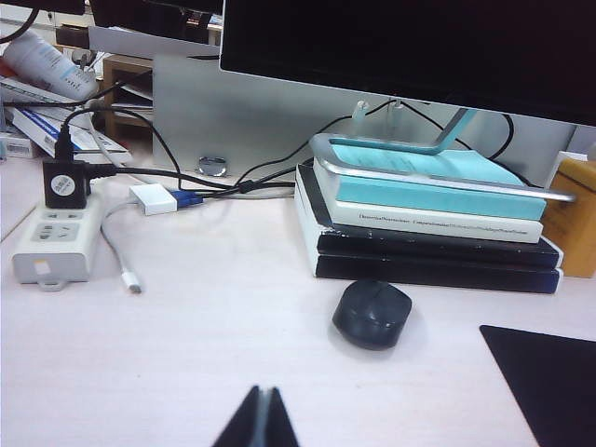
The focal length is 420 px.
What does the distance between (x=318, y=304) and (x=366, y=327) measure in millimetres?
41

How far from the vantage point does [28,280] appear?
0.224 m

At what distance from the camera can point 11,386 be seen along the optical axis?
0.174 meters

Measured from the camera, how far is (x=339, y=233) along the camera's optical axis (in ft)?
0.915

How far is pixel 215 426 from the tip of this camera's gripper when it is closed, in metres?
0.099

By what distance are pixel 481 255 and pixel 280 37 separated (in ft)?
0.654

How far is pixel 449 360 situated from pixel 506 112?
18.9 cm

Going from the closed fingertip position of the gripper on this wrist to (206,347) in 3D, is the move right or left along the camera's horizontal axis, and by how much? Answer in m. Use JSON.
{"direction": "left", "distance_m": 0.041}

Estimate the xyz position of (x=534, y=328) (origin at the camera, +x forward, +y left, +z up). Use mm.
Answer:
(277, -149, -68)

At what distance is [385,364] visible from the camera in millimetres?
226

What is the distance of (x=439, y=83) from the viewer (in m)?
0.292

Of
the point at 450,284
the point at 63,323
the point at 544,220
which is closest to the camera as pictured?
the point at 63,323

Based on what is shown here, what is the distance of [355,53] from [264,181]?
0.446 feet

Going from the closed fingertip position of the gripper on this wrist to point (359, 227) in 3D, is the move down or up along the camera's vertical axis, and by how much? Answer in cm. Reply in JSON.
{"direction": "up", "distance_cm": 3.6}

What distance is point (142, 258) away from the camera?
0.263 metres

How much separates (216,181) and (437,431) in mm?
258

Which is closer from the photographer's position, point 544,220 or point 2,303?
point 2,303

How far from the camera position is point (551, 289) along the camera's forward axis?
1.030ft

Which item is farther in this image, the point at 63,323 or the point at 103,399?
the point at 63,323

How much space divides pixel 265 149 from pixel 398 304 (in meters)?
0.195

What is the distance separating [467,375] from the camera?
22.9 cm

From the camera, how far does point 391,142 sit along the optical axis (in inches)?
13.85

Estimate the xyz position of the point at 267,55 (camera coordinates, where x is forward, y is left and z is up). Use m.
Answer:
(0.263, 0.024, 0.105)

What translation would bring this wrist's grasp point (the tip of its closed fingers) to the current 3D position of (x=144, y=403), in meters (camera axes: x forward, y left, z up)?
(0.086, 0.059, -0.038)

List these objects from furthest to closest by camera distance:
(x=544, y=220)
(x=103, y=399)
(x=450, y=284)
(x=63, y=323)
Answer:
1. (x=544, y=220)
2. (x=450, y=284)
3. (x=63, y=323)
4. (x=103, y=399)

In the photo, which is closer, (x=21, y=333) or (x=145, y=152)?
(x=21, y=333)

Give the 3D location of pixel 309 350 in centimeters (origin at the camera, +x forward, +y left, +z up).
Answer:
(22.5, -0.2, -6.7)
